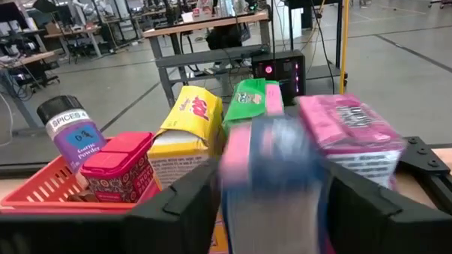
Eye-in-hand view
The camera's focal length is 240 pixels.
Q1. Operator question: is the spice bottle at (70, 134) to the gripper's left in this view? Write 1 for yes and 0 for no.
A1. 1

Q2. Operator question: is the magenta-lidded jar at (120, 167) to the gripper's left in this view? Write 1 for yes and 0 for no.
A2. 1

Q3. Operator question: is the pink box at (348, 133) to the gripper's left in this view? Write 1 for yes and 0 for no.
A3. 0

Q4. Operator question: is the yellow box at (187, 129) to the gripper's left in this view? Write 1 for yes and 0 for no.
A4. 1

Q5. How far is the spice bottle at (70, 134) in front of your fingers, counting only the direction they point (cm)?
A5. The spice bottle at (70, 134): 14.6 centimetres.

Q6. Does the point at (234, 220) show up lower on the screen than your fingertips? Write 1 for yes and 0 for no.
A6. 1.

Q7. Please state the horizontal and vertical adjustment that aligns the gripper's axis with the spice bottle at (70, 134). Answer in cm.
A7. The gripper should go 19.8 centimetres to the left and 4.9 centimetres down.

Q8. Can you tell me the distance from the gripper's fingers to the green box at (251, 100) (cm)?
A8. It's 8.3 centimetres.

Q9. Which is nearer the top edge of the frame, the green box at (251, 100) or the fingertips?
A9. The green box at (251, 100) is closer to the top edge than the fingertips.

